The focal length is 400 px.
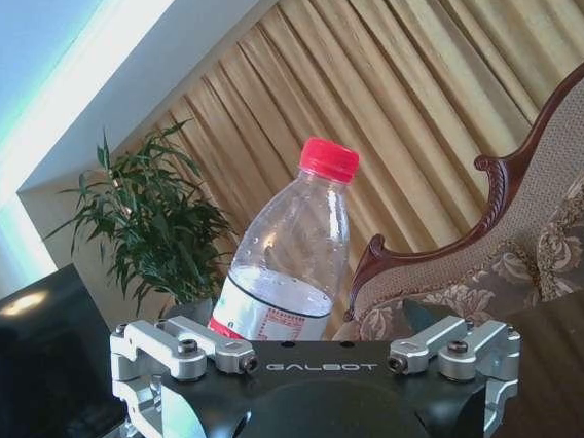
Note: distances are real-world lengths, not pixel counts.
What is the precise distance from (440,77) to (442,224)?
77.6cm

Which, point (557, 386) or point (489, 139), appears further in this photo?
point (489, 139)

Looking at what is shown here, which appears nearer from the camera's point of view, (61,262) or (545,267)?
(545,267)

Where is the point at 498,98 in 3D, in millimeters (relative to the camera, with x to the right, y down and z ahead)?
(1012, -594, 1964)

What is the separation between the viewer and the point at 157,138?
2344 millimetres

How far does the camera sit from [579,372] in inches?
15.37

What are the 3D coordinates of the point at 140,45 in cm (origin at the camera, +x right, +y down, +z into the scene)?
(-73.7, -84.4, 192.8)

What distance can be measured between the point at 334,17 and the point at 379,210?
1125mm

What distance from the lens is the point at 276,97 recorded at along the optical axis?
2.503 m

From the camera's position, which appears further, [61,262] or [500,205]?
[61,262]

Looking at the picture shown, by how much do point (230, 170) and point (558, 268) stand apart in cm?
200.5

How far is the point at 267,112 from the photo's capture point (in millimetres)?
2550

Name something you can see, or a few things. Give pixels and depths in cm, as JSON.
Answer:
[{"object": "bottle", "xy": [288, 262], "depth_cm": 21.4}]

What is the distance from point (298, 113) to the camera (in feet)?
8.073

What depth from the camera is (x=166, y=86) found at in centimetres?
246.4

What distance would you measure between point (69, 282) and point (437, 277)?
78.22 inches

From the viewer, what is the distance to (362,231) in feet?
8.019

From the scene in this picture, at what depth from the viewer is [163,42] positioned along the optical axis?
2017mm
